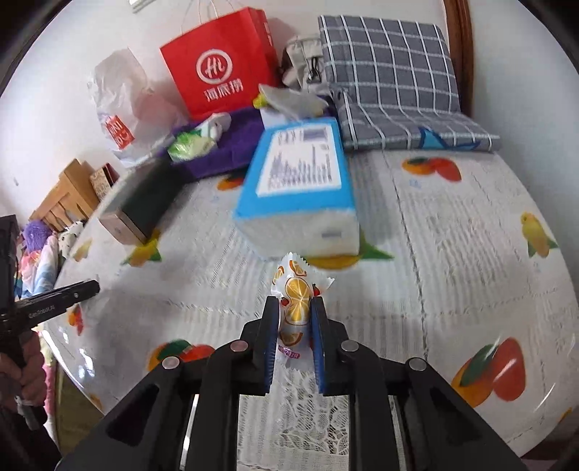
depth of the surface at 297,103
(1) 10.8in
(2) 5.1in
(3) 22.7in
1
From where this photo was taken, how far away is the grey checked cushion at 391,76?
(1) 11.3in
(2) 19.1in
1
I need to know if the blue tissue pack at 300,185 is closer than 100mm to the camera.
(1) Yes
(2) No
2
